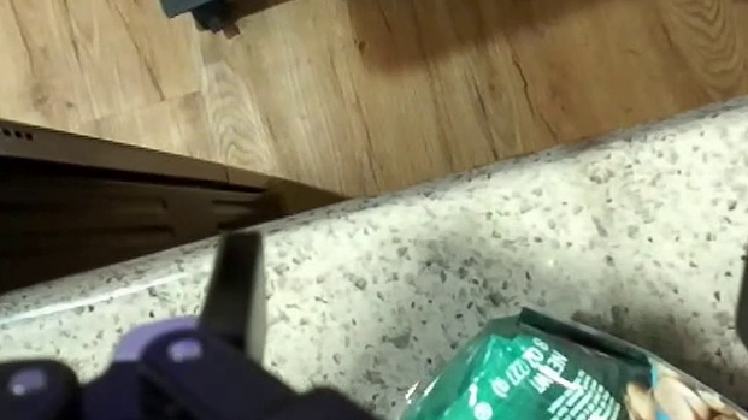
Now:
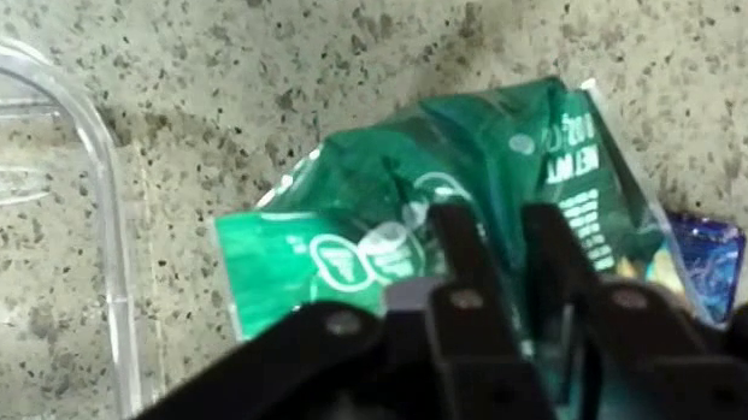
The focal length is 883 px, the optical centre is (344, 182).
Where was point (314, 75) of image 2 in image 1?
hidden
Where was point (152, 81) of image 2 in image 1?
out of view
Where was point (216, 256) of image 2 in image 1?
out of view
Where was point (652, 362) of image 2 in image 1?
on the gripper
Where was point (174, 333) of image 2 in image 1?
out of view
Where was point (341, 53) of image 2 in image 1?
hidden
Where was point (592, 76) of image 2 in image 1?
out of view
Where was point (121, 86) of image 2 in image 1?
out of view
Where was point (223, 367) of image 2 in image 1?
on the gripper
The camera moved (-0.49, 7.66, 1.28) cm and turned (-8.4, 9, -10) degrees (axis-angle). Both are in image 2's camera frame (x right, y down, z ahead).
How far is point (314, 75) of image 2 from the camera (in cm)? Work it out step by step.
Same point in image 1: hidden, so can't triangulate
Depth ≈ 33.1 cm
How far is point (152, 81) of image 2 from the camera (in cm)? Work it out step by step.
Same point in image 1: out of view, so can't triangulate
Depth ≈ 33.0 cm
